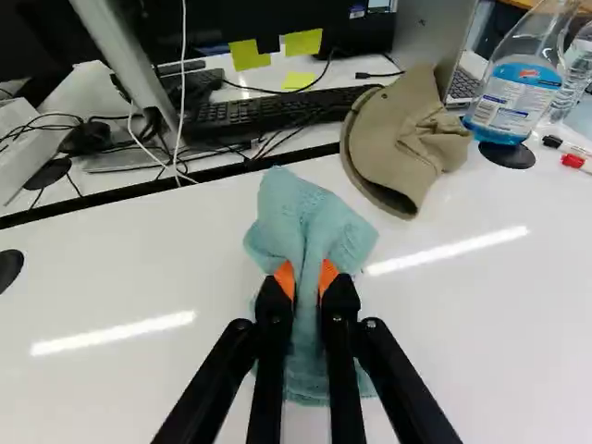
Prompt: Grasp planning: width of the tan cap seen at (393, 140)?
(A) 12 cm (B) 21 cm
Response: (B)

Prompt: Measure the keyboard seen at (268, 111) to the white table seen at (140, 268), straight line.
(A) 35 cm (B) 20 cm (C) 11 cm (D) 6 cm
Response: (A)

Prompt: what depth is the tan cap seen at (393, 140) at
(A) 38 cm (B) 62 cm
Response: (A)

Prompt: what is distance between the green towel seen at (300, 217) and the tan cap seen at (393, 140)
(A) 105 cm (B) 16 cm (C) 30 cm (D) 57 cm
Response: (C)

